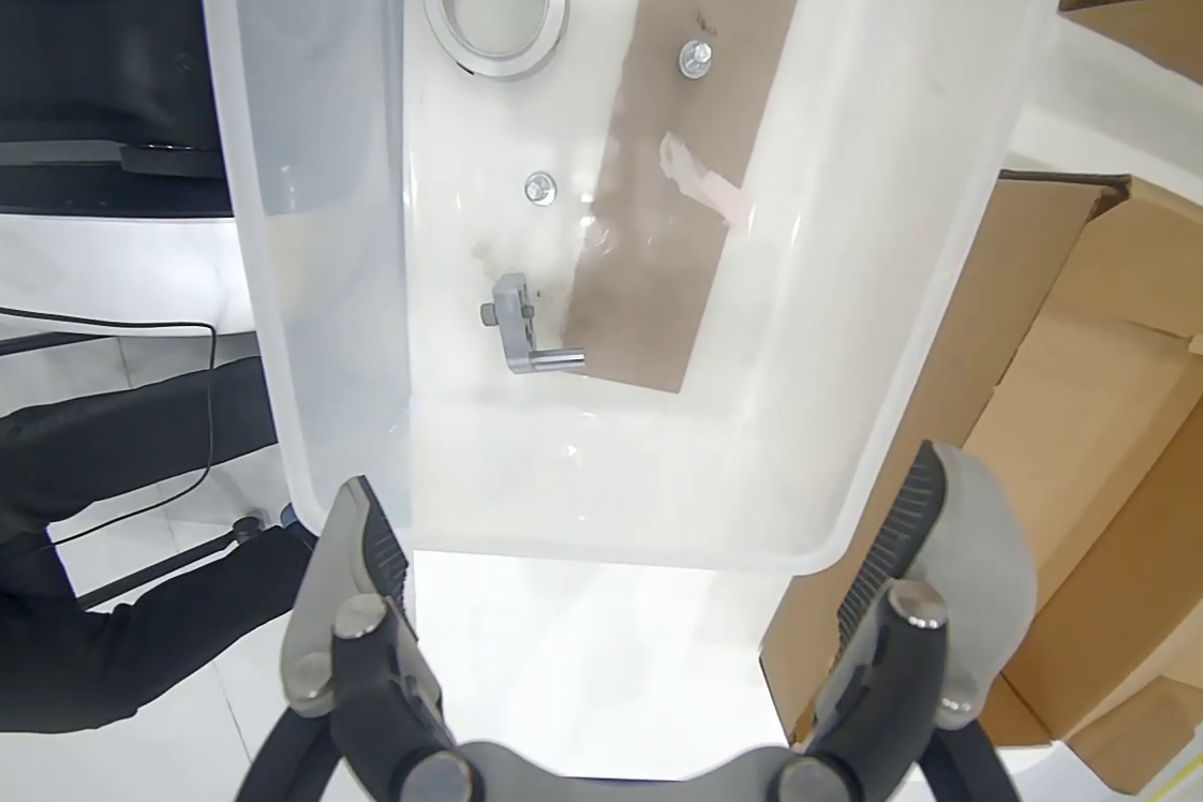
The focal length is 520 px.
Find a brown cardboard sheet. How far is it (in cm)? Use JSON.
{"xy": [668, 261], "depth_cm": 23.0}
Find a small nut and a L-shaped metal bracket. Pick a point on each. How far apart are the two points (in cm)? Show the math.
Small nut: pixel (540, 187), depth: about 21.0 cm
L-shaped metal bracket: pixel (522, 335), depth: about 21.9 cm
Offset across the image: about 6.1 cm
Depth offset = 21.9 - 21.0 = 0.9 cm
Distance = sqrt(offset across the image^2 + depth offset^2) = sqrt(6.1^2 + 0.9^2) = 6.2 cm
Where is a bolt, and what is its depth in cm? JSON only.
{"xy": [696, 59], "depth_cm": 18.4}
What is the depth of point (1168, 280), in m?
0.19
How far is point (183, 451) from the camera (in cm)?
71.3
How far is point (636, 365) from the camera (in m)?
0.25
